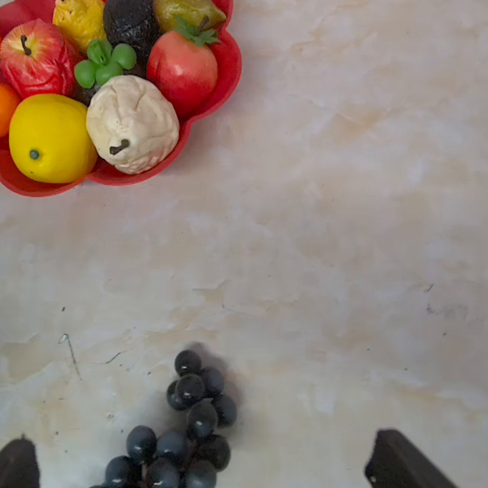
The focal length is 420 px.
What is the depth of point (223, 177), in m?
0.35
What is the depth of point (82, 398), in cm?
30.1
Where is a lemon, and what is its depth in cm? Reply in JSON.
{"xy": [54, 153], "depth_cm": 30.2}
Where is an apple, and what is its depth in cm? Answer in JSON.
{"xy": [38, 59], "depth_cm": 34.8}
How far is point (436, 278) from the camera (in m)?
0.29
